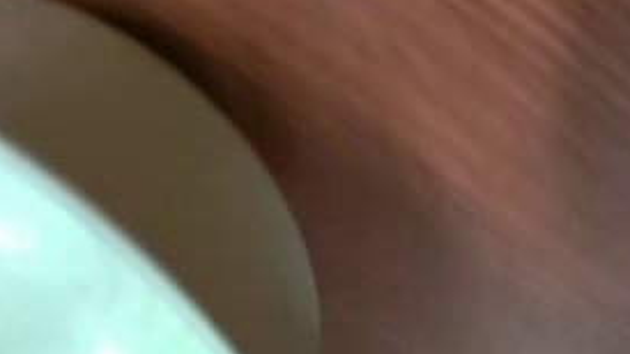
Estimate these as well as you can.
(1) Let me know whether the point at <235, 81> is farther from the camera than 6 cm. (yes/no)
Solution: yes
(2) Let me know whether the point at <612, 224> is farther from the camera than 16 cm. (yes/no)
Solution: no
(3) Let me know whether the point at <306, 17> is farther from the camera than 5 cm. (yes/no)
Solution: yes
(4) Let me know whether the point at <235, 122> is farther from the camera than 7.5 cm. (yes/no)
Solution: yes
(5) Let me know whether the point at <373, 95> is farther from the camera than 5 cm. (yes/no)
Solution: yes
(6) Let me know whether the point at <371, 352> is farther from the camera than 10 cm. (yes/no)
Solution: yes
